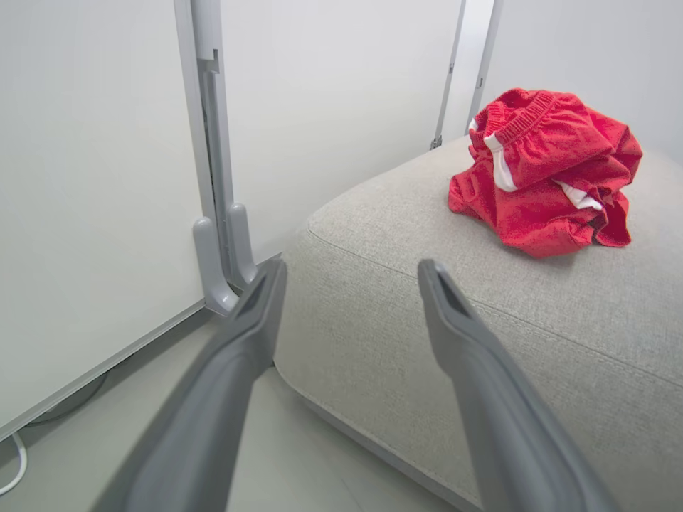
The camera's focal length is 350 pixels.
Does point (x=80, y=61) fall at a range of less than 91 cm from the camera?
Yes.
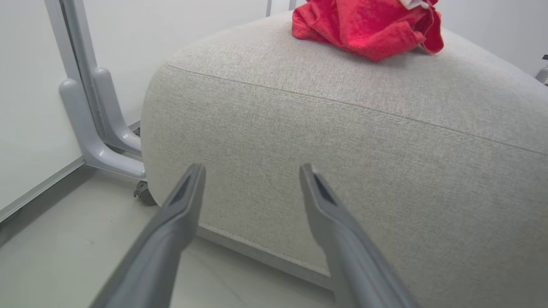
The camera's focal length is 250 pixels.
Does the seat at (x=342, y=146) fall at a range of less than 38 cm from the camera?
Yes.
